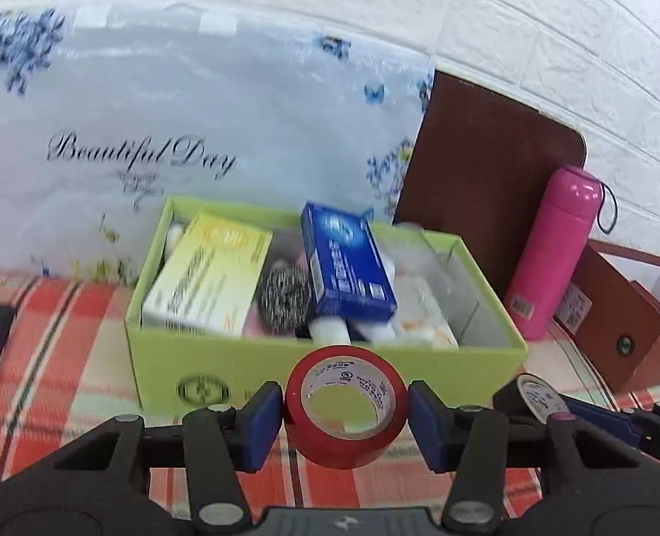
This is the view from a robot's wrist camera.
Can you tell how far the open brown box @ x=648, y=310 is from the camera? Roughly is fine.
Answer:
Somewhere near 36 cm.
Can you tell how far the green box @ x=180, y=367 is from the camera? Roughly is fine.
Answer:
Somewhere near 25 cm.
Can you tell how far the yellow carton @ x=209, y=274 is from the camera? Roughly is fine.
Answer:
Somewhere near 28 cm.
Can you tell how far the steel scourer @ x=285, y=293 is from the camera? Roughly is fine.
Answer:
Somewhere near 29 cm.
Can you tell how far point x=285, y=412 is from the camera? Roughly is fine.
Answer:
Somewhere near 14 cm.
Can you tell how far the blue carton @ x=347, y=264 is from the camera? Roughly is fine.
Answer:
Somewhere near 30 cm.
